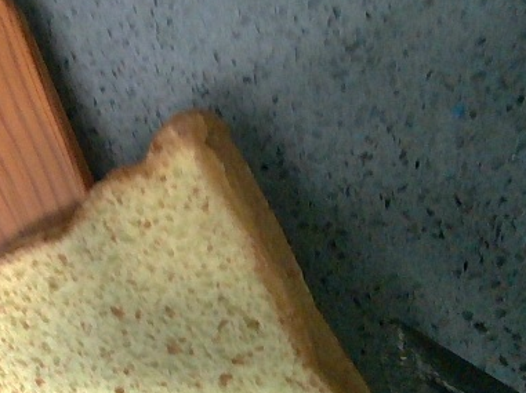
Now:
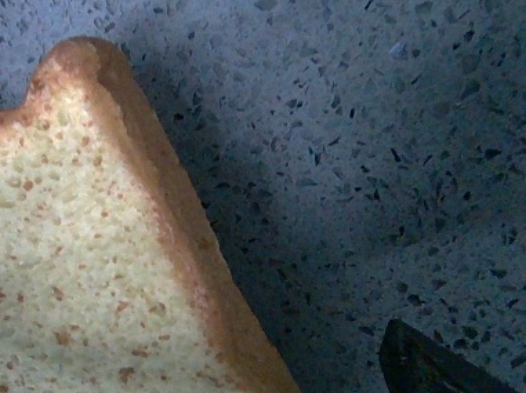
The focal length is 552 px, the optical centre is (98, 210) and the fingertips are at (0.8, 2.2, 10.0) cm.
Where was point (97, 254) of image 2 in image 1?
[203, 280]
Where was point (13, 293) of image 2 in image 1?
[131, 311]
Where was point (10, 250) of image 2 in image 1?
[130, 276]
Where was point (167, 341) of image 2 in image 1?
[260, 352]
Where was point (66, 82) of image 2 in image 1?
[181, 144]
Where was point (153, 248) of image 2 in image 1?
[250, 276]
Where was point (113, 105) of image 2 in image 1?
[218, 163]
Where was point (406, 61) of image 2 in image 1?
[464, 121]
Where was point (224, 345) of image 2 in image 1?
[309, 356]
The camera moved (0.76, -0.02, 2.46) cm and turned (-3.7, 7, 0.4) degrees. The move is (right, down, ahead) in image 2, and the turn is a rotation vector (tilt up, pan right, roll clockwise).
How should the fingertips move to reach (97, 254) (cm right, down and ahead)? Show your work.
Same point in image 1: (203, 280)
Lens distortion: small
Without the rotation = (203, 280) rotated by (3.7, -7, -0.4) degrees = (134, 243)
Parallax in x = 134 - 97 = 37 px
Pixels from centre = 134 - 98 = 36 px
Depth = (focal length * move right - pixels from centre * move ahead) / parallax = (552 * 0.76 - 36 * 2.46) / 37 = (419.52 - 88.56) / 37 = 330.96 / 37 = 8.9 cm
Right of the camera = (x - centre x) * depth / focal length = (97 - 98) * 8.9 / 552 = 0.0 cm
Down from the camera = (y - centre y) * depth / focal length = (254 - 210) * 8.9 / 552 = 0.7 cm
From the fingertips = (right, down, depth) - fingertips = (0.0, 0.7, 8.9) - (0.8, 2.2, 10.0) = (-0.8, -1.5, -1.1) cm
Would closing now pinch that exact spot? no
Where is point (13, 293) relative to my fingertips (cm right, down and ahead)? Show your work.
Same point in image 1: (131, 311)
Lens distortion: small
Without the rotation = (131, 311) rotated by (3.7, -7, -0.4) degrees = (64, 275)
Parallax in x = 64 - 13 = 51 px
Pixels from centre = 64 - 98 = -34 px
Depth = (focal length * move right - pixels from centre * move ahead) / parallax = (552 * 0.76 - (-34) * 2.46) / 51 = (419.52 - (-83.64)) / 51 = 503.16 / 51 = 9.9 cm
Right of the camera = (x - centre x) * depth / focal length = (13 - 98) * 9.9 / 552 = -1.5 cm
Down from the camera = (y - centre y) * depth / focal length = (293 - 210) * 9.9 / 552 = 1.5 cm
From the fingertips = (right, down, depth) - fingertips = (-1.5, 1.5, 9.9) - (0.8, 2.2, 10.0) = (-2.3, -0.7, -0.1) cm
Would closing now pinch that exact spot? maybe
